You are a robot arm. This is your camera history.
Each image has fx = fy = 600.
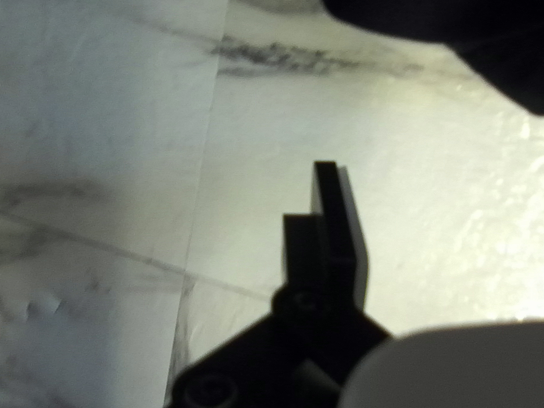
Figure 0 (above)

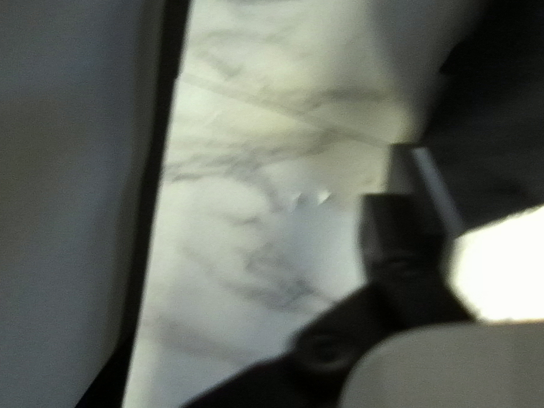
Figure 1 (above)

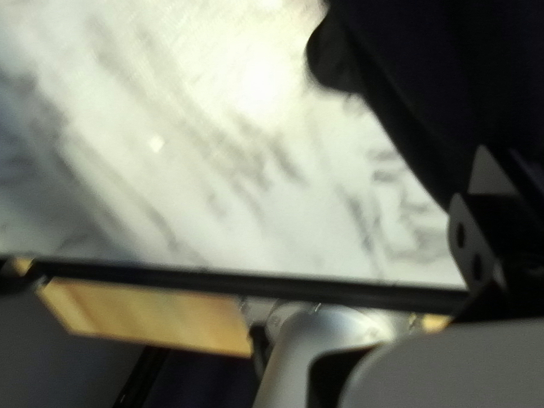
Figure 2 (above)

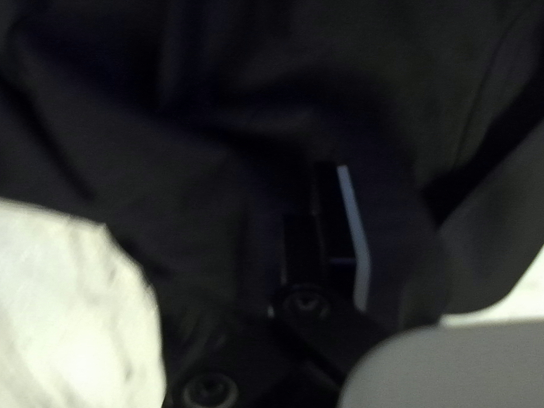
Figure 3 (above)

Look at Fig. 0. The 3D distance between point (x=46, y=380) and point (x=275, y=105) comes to 19.5 centimeters.
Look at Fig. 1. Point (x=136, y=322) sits 43.7 centimeters from the camera.
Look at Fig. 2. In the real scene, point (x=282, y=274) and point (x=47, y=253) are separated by 27.5 centimeters, point to point.
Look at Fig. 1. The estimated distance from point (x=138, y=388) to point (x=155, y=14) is 28.7 centimeters.
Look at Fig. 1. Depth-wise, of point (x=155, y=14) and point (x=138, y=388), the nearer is point (x=155, y=14).
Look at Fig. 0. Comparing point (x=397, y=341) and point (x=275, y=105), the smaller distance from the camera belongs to point (x=397, y=341).
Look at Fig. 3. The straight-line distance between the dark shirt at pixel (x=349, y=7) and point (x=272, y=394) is 17.8 centimeters.
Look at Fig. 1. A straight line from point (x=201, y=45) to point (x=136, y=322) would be 21.2 centimeters long.
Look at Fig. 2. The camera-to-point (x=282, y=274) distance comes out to 56.3 centimeters.
